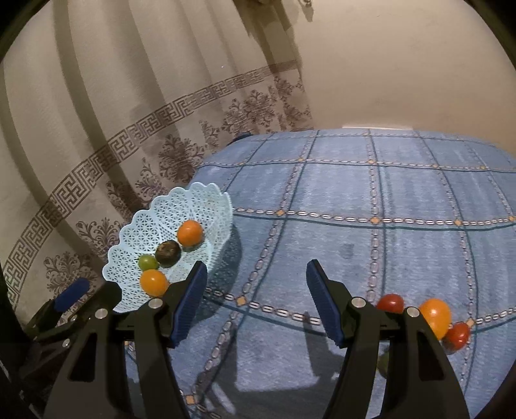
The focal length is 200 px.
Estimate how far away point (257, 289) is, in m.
0.201
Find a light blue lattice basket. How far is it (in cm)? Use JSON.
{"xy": [203, 204], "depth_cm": 29.8}
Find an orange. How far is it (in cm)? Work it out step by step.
Position in the image: (190, 234)
Endpoints: (187, 220), (192, 246)
Size in the image = sqrt((192 - 187)^2 + (246 - 220)^2) = 26 px
Actual size: about 3.6 cm
Distance = focal length * actual size / size in the image = 200 * 3.6 / 26 = 27.7 cm
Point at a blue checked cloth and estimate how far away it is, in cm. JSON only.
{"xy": [411, 214], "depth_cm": 19.6}
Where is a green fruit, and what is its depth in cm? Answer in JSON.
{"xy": [147, 262], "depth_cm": 25.3}
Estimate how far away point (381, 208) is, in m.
0.222
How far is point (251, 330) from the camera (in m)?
0.169
